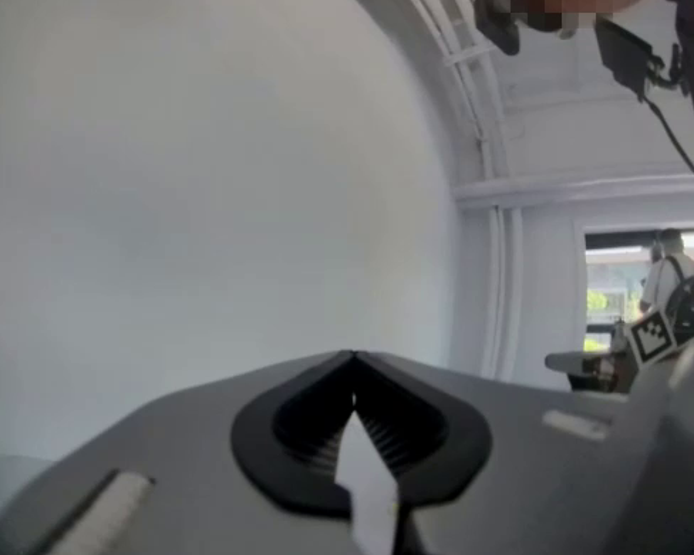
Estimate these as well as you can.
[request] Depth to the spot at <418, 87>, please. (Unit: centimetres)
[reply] 103.6
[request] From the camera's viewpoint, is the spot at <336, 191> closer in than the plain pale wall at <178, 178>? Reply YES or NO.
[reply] NO
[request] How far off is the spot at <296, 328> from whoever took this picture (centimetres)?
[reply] 49.7
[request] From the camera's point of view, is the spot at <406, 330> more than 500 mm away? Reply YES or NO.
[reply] YES
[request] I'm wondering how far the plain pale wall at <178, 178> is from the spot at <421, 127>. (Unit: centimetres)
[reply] 126.7
